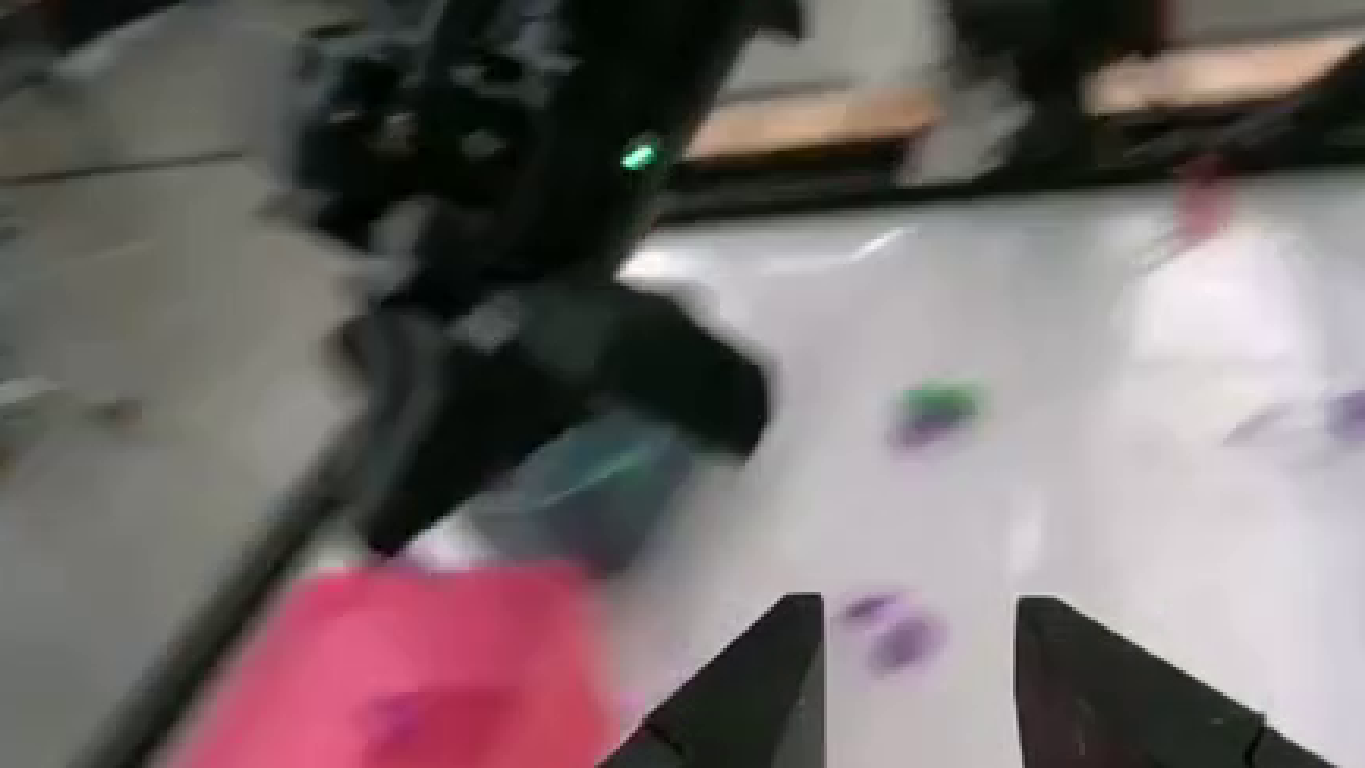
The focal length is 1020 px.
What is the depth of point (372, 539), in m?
0.291
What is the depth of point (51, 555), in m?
2.082
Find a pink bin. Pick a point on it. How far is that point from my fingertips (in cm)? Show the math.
Where the fingertips would meet: at (924, 641), depth ≈ 11.0 cm
Pink bin: at (404, 719), depth ≈ 42.0 cm
Ahead = object depth - fingertip depth = 42.0 - 11.0 = 31.0 cm
Right of the fingertips ≈ -18.6 cm
Down from the fingertips ≈ 8.7 cm
Total distance = √(ahead² + right² + down²) = √(31.0² + (-18.6)² + 8.7²) = 37.2 cm
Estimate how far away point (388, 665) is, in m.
0.421
